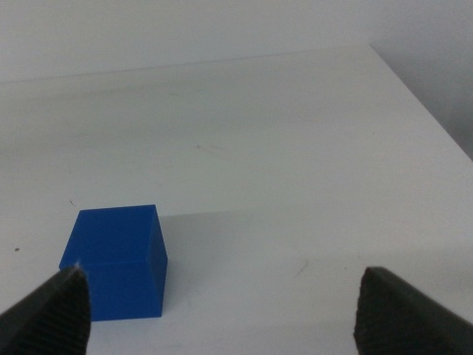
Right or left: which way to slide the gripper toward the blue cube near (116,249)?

Left for the blue cube near (116,249).

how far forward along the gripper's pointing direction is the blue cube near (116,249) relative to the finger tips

Approximately 0.13 m.

